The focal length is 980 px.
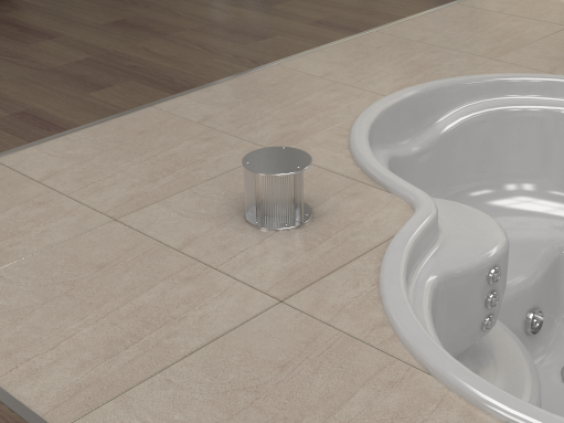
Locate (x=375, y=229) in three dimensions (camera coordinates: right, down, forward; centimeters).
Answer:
(20, 4, 208)

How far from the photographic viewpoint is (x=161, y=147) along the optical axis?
8.21 ft

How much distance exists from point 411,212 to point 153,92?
41.2 inches

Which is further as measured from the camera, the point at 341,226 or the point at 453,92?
the point at 453,92

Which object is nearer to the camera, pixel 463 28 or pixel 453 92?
pixel 453 92

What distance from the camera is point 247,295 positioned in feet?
6.08

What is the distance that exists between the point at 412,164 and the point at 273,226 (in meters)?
0.82

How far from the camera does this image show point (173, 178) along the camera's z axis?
2.33 metres

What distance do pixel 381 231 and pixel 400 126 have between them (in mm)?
775

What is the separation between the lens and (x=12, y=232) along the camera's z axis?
2.10m

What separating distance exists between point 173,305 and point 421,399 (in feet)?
1.68

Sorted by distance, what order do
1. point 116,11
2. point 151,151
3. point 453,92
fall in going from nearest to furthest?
point 151,151 → point 453,92 → point 116,11

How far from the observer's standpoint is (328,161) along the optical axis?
7.87 ft

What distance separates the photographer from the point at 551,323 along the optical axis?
282 centimetres

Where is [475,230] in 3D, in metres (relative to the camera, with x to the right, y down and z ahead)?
(0.43, 0.04, 2.17)

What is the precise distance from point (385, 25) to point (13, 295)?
1.98m

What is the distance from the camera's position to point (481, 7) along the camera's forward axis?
3676 millimetres

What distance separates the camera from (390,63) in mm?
3082

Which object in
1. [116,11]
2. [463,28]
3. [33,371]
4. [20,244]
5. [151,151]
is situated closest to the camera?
[33,371]

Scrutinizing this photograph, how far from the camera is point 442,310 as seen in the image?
6.71 feet

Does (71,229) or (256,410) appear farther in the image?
(71,229)

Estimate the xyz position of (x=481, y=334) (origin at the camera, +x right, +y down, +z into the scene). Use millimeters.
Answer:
(439, 268, 2150)

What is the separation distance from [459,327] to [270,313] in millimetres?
498
